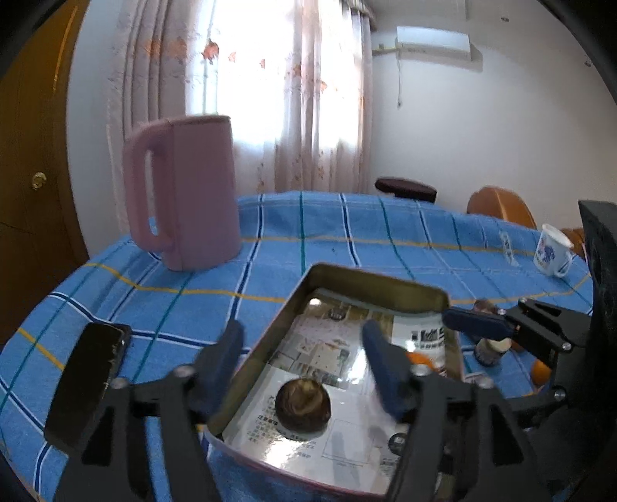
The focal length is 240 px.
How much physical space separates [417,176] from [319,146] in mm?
1292

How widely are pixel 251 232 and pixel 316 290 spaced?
0.663 ft

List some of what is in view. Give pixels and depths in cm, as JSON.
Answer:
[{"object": "tray", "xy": [370, 283], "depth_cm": 24.1}]

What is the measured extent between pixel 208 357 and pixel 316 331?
150mm

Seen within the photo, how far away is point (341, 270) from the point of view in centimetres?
24.5

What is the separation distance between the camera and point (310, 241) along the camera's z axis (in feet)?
1.29

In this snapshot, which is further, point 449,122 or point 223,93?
point 449,122

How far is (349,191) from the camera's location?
84.79 inches

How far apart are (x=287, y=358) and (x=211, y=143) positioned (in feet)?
0.87

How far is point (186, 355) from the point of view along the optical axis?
0.605ft

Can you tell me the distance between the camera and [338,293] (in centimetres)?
26.3

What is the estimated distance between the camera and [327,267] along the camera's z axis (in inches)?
9.80

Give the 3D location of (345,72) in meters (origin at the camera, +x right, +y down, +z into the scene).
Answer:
(0.377, -1.660, 1.523)

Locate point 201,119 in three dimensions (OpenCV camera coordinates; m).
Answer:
(-0.123, -0.178, 0.231)

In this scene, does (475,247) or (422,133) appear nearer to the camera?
(475,247)

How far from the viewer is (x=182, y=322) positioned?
220 mm

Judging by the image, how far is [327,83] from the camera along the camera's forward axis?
139.7 centimetres
